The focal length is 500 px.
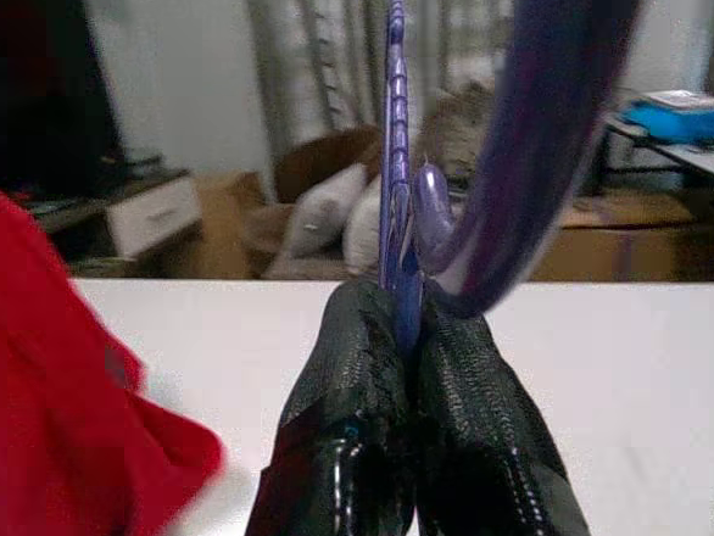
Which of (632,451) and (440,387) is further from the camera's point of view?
(632,451)

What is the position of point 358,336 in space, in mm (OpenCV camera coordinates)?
(0, 10, 70)

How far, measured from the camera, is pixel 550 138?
0.062m

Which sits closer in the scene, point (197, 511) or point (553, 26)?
point (553, 26)

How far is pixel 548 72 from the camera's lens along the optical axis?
61 millimetres

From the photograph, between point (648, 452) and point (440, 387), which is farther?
point (648, 452)

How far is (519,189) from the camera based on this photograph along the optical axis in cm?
6.3

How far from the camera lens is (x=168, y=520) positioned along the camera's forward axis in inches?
11.68

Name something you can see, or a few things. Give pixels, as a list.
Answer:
- red cloth (53, 392)
- hanger (394, 127)

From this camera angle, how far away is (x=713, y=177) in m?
0.898

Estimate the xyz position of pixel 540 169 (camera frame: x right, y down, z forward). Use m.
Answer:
(0.023, -0.012, 0.063)

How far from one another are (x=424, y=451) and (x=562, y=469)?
1.7 cm

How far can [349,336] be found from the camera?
7.0cm

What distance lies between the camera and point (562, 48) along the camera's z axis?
0.060m

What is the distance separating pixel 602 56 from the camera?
60mm

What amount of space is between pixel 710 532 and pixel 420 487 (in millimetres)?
303

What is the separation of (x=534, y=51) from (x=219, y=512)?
0.319 metres
